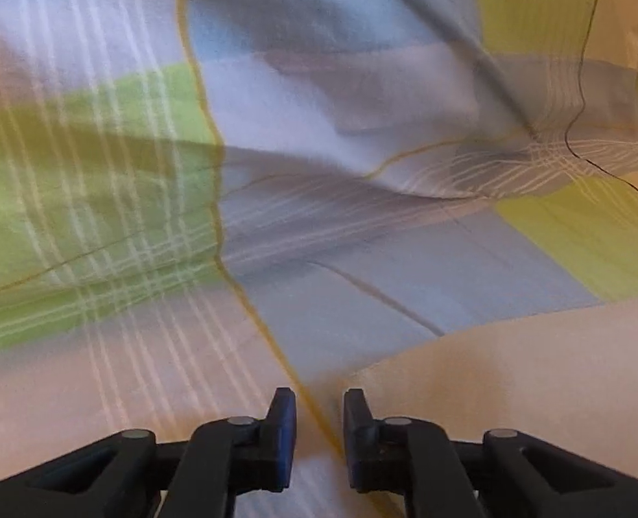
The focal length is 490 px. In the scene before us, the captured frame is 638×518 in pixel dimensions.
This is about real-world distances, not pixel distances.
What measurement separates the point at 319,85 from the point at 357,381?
11.7 centimetres

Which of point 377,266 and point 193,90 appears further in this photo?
point 377,266

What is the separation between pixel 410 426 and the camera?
0.324ft

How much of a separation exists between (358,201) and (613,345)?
0.15 meters

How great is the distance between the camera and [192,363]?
184 mm

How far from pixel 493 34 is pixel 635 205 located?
18.4cm

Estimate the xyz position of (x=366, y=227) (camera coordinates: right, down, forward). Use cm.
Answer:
(2.5, -1.6, 25.3)

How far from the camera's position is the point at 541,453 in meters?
0.08

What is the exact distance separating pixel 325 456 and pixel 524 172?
10.12 inches

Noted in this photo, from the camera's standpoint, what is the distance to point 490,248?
257 millimetres

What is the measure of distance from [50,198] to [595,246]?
29.3cm

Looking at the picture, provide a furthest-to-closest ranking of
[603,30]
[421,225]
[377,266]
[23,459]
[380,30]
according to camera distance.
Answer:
[603,30]
[421,225]
[377,266]
[380,30]
[23,459]

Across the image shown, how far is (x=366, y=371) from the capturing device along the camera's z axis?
0.559 ft

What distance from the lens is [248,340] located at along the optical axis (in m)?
0.20

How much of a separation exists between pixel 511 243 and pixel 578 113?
0.643 feet

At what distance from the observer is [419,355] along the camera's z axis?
175 mm

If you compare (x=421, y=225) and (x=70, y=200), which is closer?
(x=70, y=200)

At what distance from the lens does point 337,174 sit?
22.3cm

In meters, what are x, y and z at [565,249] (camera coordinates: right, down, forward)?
(0.148, -0.007, 0.264)

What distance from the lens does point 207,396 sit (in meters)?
0.17

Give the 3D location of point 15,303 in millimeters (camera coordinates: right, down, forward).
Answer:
(-121, 16, 165)

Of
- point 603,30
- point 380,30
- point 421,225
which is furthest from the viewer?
point 603,30
